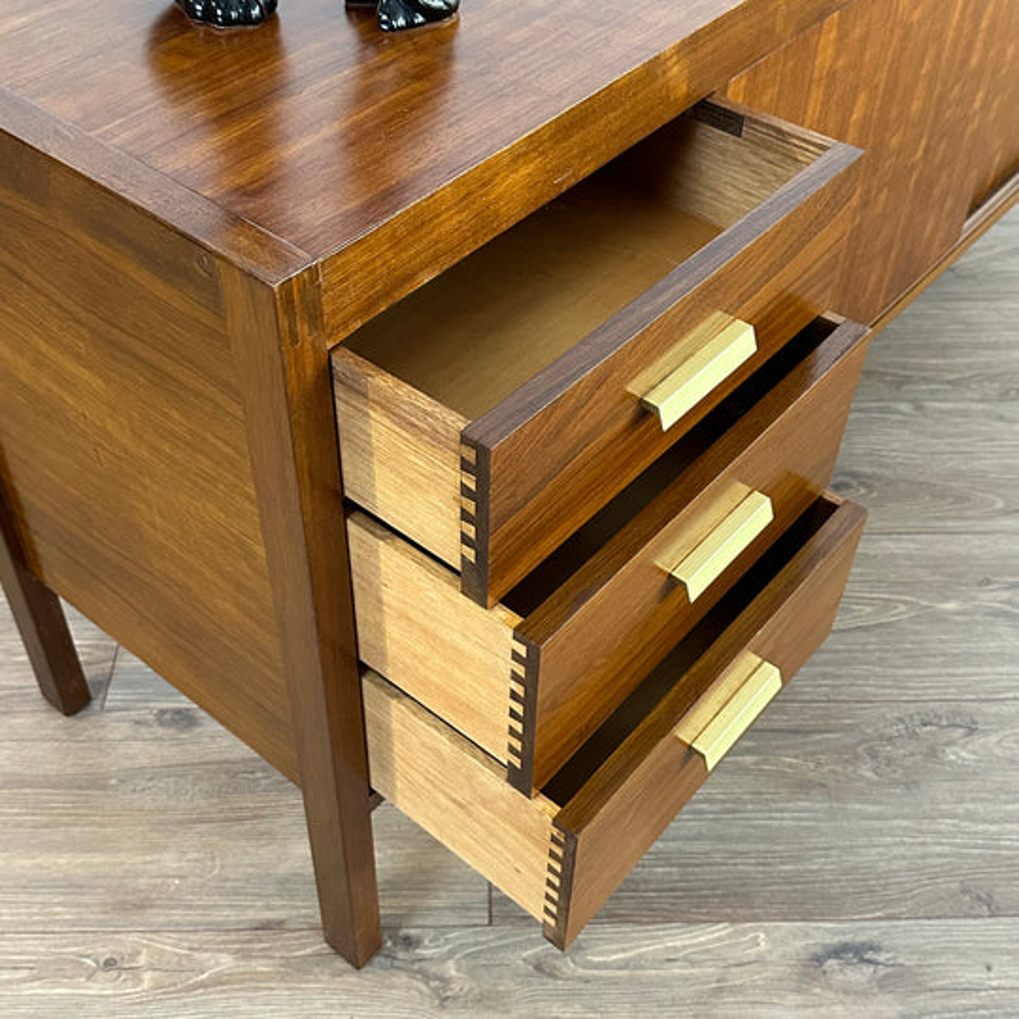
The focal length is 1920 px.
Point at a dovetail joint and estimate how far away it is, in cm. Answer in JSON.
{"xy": [517, 704], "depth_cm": 144.3}
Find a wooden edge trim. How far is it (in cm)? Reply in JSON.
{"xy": [657, 299], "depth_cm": 140.7}
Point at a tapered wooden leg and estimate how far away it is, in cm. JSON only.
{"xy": [308, 587], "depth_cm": 146.6}
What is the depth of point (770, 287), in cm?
154.4
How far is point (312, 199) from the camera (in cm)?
134.1
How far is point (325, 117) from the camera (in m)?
1.414
